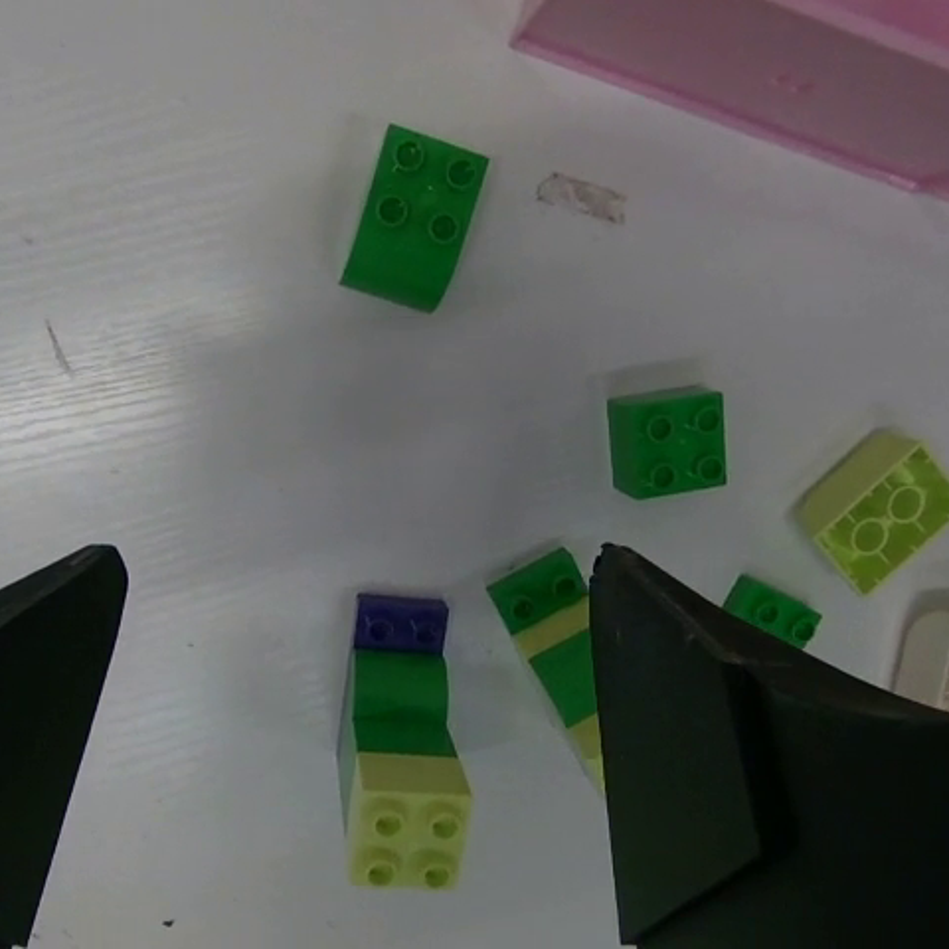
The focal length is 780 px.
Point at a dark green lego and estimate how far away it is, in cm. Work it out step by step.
Position in the image: (428, 182)
Edges: (389, 300), (440, 142)
Size in pixels = sqrt((440 - 389)^2 + (300 - 142)^2) = 166 px
True size ≈ 4.7 cm
Depth = focal length * true size / size in pixels = 780 * 4.7 / 166 = 22.1 cm
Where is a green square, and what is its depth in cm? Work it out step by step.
Position in the image: (669, 453)
Edges: (612, 449), (724, 437)
Size in pixels = sqrt((724 - 612)^2 + (449 - 437)^2) = 113 px
True size ≈ 3.5 cm
Depth = focal length * true size / size in pixels = 780 * 3.5 / 113 = 24.2 cm
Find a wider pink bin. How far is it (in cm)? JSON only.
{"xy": [876, 87], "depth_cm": 19.8}
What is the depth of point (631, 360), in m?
0.262
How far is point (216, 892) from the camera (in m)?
0.291
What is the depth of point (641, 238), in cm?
25.4
